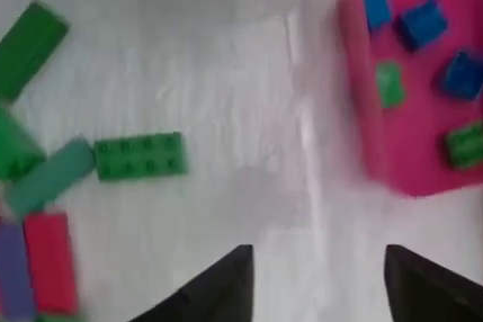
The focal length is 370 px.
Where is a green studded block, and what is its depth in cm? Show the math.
Pixel: (148, 155)
Opposite edges: (95, 161), (185, 152)
Size in pixels = √((185 − 95)² + (161 − 152)²) = 90 px
True size ≈ 6.6 cm
Distance = focal length × true size ÷ size in pixels = 370 × 6.6 ÷ 90 = 27.1 cm
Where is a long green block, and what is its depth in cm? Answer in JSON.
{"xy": [29, 43], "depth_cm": 27.0}
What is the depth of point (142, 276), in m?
0.30
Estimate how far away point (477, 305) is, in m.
0.07
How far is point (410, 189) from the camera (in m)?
0.26
